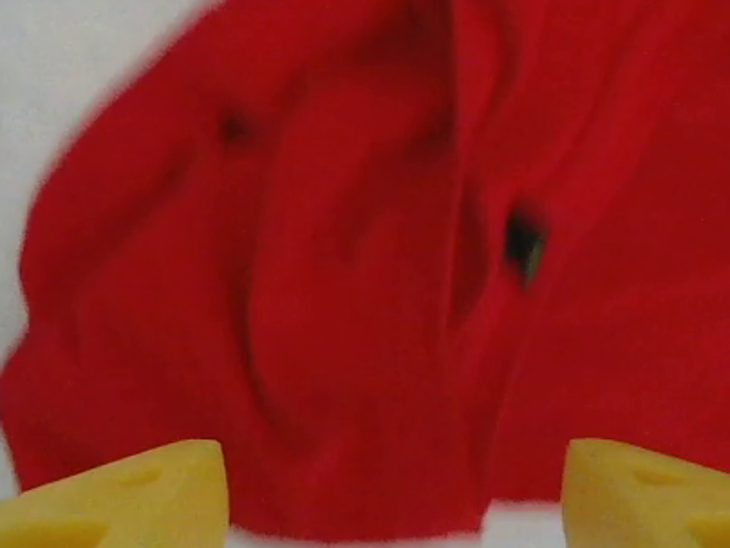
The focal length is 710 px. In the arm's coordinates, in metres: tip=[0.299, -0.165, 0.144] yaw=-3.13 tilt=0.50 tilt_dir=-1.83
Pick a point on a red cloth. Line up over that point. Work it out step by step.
Red cloth: pixel (644, 35)
Going straight down, the gripper lands at: (341, 356)
Offset right in the picture ≈ 0.084 m
Offset up in the picture ≈ 0.086 m
Picture right, in the arm's axes = (cos(yaw), sin(yaw)) = (cos(-3.13), sin(-3.13)) = (-1.000, -0.012)
Picture up, in the arm's axes = (-sin(yaw), cos(yaw)) = (0.012, -1.000)
Move = offset right × picture right + offset up × picture up = 0.084 × (-1.000, -0.012) + 0.086 × (0.012, -1.000) = (-0.083, -0.087) m
Goal = tip + move = (0.299, -0.165) + (-0.083, -0.087) = (0.216, -0.252) m
Length of the move = √((-0.083)² + (-0.087)²) = 0.120 m
Already lined up (within 0.02 m)? 0.120 ≥ 0.02, so no
